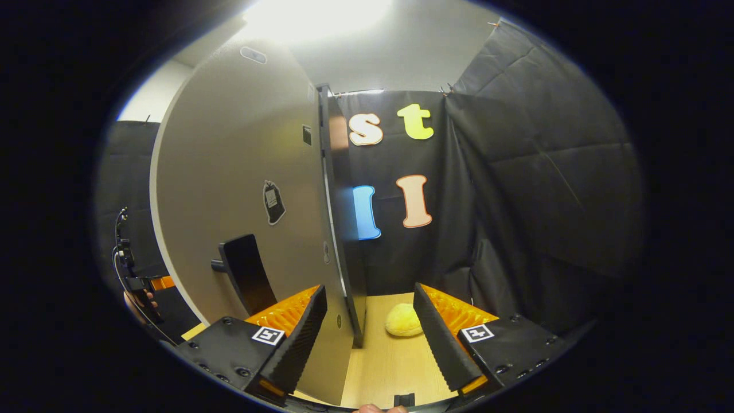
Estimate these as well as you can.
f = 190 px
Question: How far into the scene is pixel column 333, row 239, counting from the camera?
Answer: 381 millimeters, roughly.

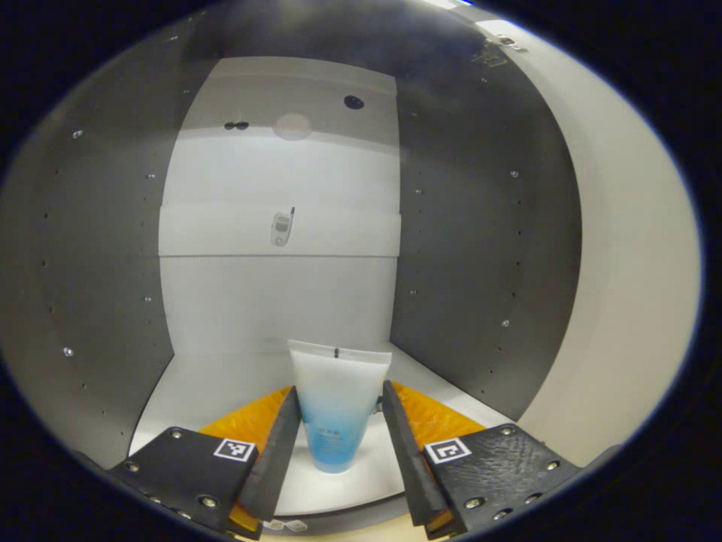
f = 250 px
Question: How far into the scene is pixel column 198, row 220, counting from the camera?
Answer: 275 millimeters, roughly.

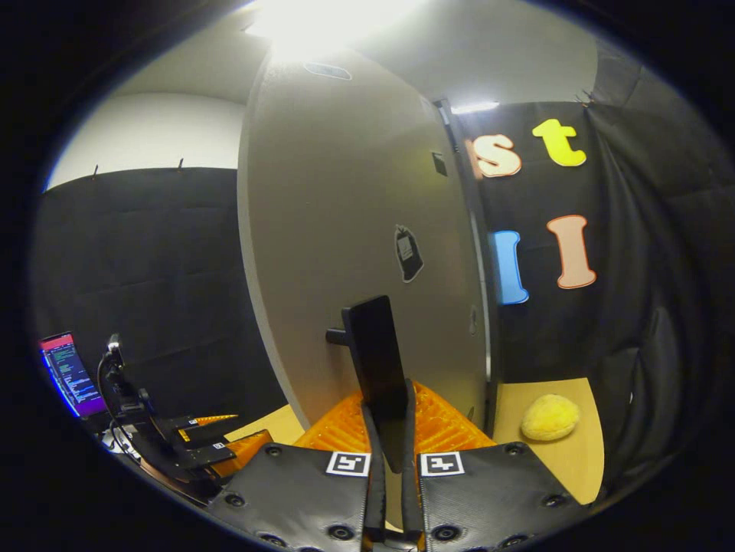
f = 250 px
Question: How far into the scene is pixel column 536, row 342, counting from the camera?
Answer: 738 millimeters, roughly.

